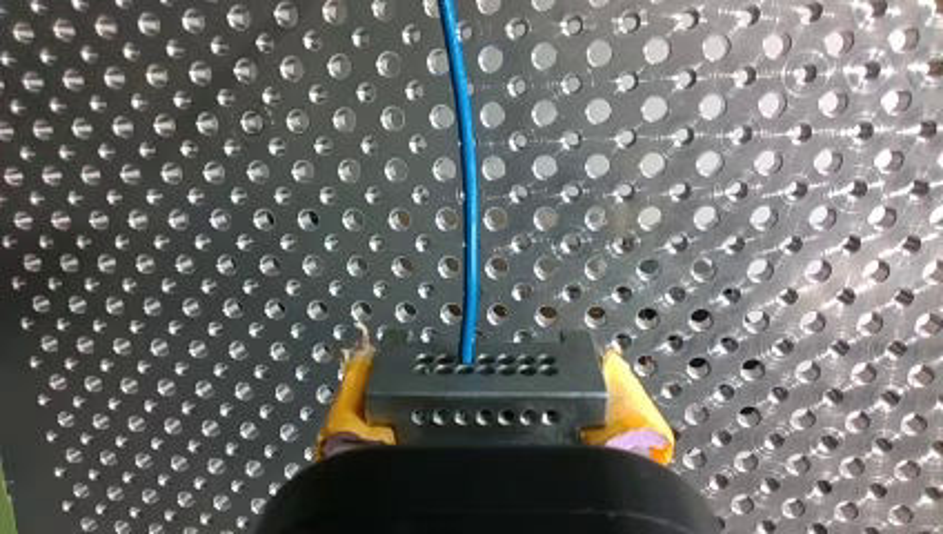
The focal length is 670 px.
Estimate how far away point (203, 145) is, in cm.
28.2
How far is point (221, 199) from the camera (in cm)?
28.7
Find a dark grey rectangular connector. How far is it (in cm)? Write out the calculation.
Position in the image: (519, 399)
Endpoints: (368, 388), (603, 388)
Span in pixels = 603 - 368 = 235 px
Actual span: about 3.9 cm
Distance = focal length * actual span / span in pixels = 670 * 3.9 / 235 = 11.1 cm
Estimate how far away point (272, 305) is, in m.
0.300
